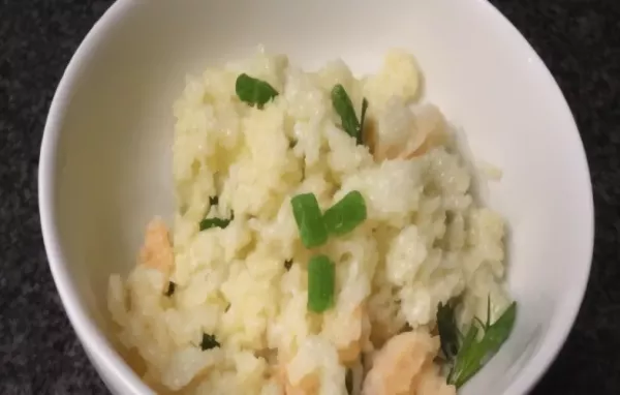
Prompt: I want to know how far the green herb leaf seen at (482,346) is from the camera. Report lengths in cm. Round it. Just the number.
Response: 28

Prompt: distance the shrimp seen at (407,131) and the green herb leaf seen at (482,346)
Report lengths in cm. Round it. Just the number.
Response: 6

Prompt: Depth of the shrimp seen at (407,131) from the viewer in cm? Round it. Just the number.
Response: 30

